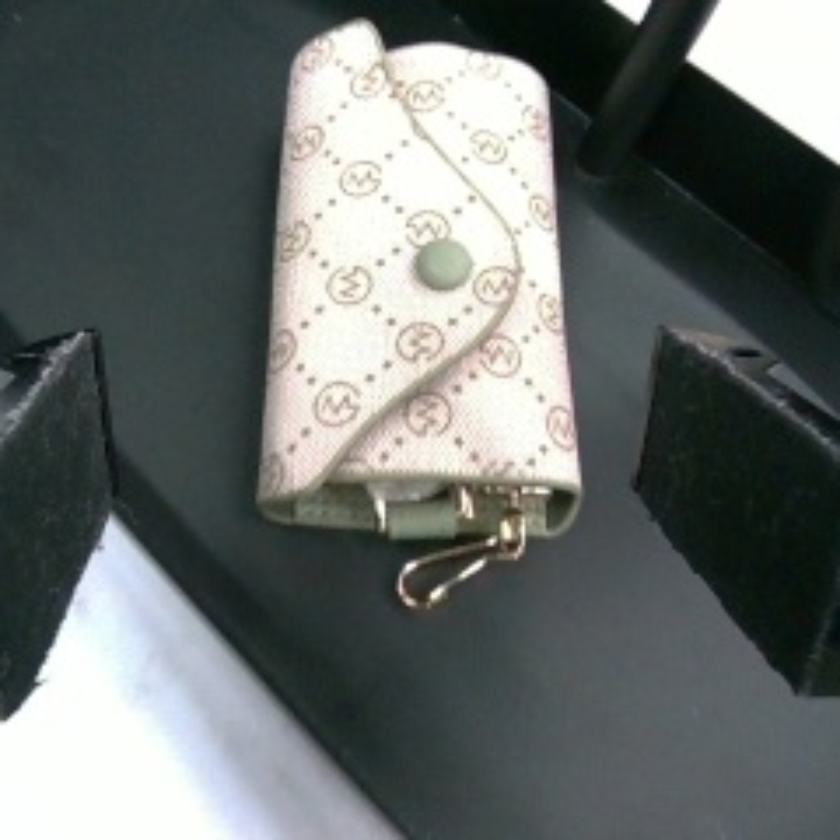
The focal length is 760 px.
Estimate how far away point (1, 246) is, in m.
0.179
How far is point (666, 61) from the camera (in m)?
0.157
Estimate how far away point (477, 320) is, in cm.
13.7
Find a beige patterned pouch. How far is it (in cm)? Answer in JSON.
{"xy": [421, 435], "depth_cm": 13.6}
